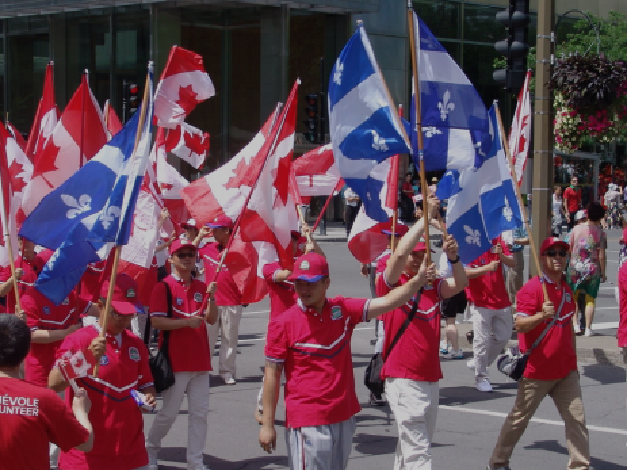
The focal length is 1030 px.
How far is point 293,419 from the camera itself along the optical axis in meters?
5.59

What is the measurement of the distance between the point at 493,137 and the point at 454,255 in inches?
58.6

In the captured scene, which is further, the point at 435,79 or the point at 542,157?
the point at 542,157

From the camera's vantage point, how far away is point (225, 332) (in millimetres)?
11087

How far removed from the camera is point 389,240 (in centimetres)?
882

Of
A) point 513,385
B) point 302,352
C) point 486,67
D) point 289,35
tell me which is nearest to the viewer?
point 302,352

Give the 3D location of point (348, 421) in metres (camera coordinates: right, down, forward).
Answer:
(0.19, 1.03, 5.68)

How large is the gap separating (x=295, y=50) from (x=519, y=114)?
23756 mm

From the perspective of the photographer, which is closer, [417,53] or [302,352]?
[302,352]

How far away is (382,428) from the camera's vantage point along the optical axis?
29.5 feet

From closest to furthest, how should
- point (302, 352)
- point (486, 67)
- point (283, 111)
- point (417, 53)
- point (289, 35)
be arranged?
point (302, 352), point (417, 53), point (283, 111), point (289, 35), point (486, 67)

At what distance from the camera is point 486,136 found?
279 inches

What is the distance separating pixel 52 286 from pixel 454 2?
3388 cm

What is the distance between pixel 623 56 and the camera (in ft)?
121

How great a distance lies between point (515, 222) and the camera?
7.64 m

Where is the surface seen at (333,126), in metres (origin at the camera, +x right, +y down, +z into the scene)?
(0.13, -0.68, 6.52)

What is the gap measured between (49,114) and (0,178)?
2.42 meters

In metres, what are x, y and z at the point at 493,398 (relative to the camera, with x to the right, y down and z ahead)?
(1.78, 1.62, 10.15)

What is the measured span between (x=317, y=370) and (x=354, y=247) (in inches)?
122

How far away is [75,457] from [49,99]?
15.4 feet

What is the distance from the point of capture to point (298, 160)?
1035 cm

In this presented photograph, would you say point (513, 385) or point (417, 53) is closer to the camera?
point (417, 53)

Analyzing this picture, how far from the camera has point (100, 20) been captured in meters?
34.7
